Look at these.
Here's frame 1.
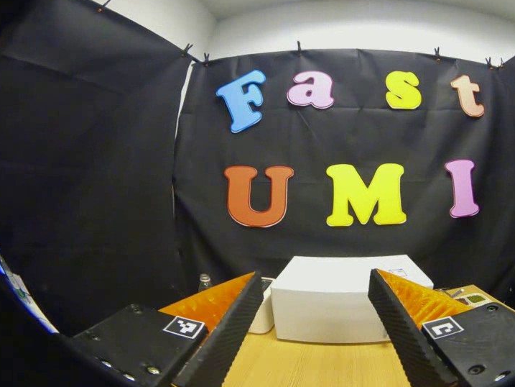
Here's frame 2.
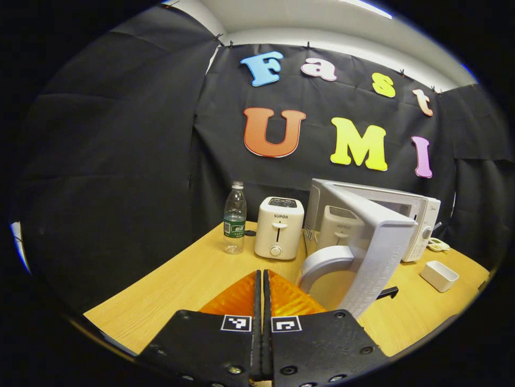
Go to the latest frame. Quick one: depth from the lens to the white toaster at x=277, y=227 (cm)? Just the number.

39.9

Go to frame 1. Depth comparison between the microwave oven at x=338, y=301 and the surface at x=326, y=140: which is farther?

surface at x=326, y=140

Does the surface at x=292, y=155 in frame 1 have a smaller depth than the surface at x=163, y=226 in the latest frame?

No.

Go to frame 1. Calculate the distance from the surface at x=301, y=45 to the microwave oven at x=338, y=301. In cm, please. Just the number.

130.8

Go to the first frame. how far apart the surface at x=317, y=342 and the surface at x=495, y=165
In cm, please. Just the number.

110.1

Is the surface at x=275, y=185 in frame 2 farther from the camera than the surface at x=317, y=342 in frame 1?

Yes.

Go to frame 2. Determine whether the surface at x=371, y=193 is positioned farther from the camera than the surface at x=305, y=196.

No.

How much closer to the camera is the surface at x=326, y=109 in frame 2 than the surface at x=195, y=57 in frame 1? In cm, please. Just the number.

33.1

